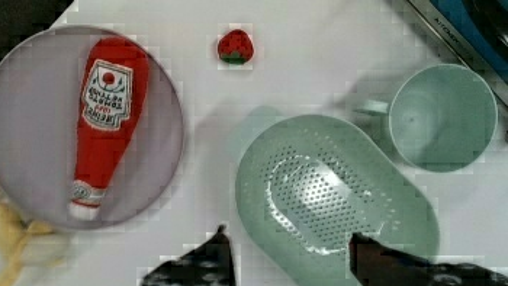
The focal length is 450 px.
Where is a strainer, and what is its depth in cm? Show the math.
Location: (328, 196)
Edges: (278, 263), (385, 156)
Size in pixels = √((385 − 278)² + (263 − 156)²) = 151 px
Actual size ≈ 17.4 cm
Distance from the camera = focal length × actual size ÷ size in pixels = 450 × 17.4 ÷ 151 = 51.9 cm
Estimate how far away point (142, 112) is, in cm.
56.4
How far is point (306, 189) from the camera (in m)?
0.537
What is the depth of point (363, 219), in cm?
53.5
